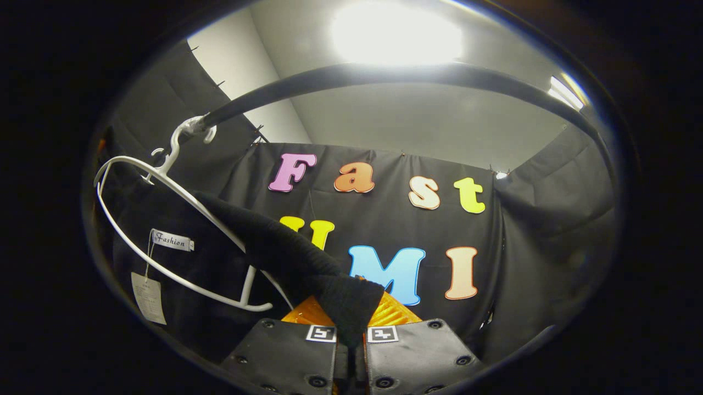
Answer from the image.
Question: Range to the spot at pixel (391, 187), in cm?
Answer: ~92.8 cm

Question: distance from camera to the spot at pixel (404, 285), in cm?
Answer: ~62.6 cm

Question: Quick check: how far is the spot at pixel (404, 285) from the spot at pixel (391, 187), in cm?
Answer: ~56.2 cm

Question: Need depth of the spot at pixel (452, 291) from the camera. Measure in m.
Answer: ~0.560 m

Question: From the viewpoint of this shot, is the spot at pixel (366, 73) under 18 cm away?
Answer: Yes

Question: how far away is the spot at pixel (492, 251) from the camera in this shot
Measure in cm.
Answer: ~61.1 cm

